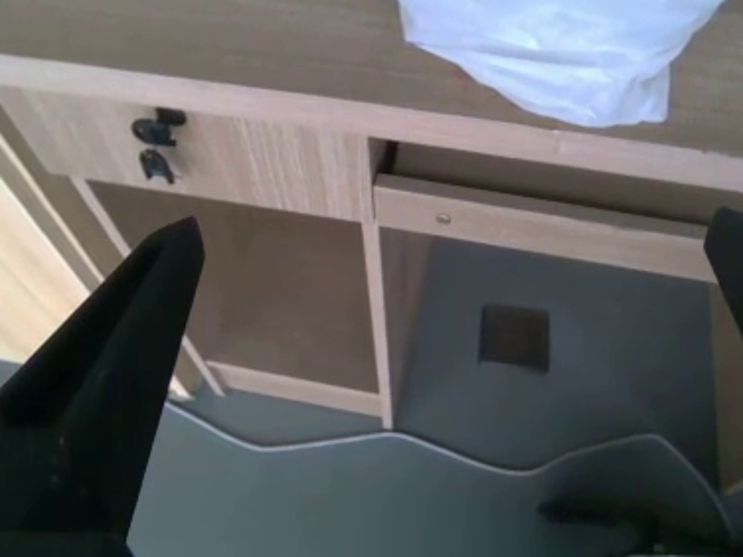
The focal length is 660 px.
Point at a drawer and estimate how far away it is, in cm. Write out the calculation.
Position in the image: (287, 168)
Edges: (19, 126), (368, 180)
Span in the image = sqrt((368 - 19)**2 + (180 - 126)**2) = 353 px
Physical span ~ 29.0 cm
Distance = focal length * physical span / span in the image = 660 * 29.0 / 353 = 54.2 cm
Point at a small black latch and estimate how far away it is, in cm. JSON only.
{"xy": [151, 131], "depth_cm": 46.4}
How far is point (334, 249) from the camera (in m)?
1.060
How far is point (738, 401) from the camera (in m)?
0.953
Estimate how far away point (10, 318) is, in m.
0.901
